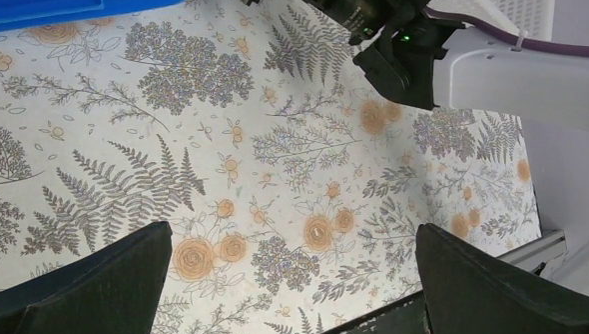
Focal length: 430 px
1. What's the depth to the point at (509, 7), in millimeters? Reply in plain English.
The z-distance from the camera to the point at (509, 7) is 691 mm.
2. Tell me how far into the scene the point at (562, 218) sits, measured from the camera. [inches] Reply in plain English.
The camera sees the point at (562, 218) at a depth of 31.5 in.
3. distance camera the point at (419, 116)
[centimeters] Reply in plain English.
From the lens, the point at (419, 116) is about 60.8 cm away.
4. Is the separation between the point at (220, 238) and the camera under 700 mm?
Yes.
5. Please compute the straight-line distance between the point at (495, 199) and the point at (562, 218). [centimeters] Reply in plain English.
Measured in 3D, the distance from the point at (495, 199) to the point at (562, 218) is 22.1 cm.
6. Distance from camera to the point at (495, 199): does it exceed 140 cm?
No.
